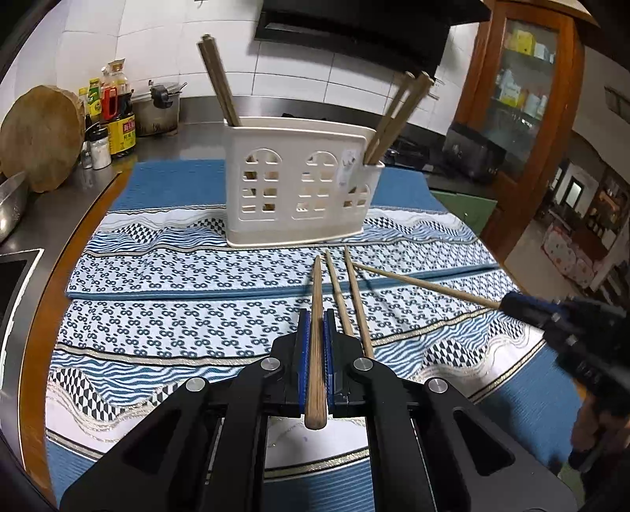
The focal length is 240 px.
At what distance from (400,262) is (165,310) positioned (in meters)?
0.287

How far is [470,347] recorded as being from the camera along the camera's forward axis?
0.758 feet

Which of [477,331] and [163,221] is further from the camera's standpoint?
[163,221]

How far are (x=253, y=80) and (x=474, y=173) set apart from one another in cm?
106.6

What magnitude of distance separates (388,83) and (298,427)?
1.321m

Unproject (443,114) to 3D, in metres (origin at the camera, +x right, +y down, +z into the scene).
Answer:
(0.753, -0.839, 1.134)

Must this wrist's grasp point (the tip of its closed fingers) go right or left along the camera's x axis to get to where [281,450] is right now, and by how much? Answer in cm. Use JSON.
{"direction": "left", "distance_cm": 2.6}

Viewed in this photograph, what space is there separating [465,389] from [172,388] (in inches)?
10.75

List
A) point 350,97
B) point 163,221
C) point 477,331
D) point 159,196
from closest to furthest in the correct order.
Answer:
point 477,331
point 163,221
point 159,196
point 350,97

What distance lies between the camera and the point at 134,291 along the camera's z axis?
196 millimetres

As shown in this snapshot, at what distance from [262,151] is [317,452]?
0.262m

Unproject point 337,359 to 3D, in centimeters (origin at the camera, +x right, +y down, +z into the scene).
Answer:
(0.7, 3.9, 8.4)

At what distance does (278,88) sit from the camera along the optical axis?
0.860 metres

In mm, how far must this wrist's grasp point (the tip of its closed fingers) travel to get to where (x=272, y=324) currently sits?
99

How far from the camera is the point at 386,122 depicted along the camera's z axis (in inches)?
8.21

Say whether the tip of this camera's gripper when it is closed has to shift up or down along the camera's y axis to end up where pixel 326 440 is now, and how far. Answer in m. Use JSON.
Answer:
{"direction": "down", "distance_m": 0.106}

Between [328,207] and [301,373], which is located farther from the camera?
[328,207]

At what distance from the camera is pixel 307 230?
30.2 centimetres

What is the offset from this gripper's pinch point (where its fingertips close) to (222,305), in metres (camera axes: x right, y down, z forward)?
(-0.093, 0.014, 0.090)

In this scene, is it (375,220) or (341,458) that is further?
(375,220)

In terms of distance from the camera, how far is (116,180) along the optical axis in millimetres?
383

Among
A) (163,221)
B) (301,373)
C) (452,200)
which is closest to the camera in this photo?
(301,373)

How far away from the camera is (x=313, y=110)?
0.953 m

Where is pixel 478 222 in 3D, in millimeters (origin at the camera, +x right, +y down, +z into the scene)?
(811, -164, 1028)

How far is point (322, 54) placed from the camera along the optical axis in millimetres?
789

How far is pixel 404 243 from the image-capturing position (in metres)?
0.342

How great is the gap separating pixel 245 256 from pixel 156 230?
137 millimetres
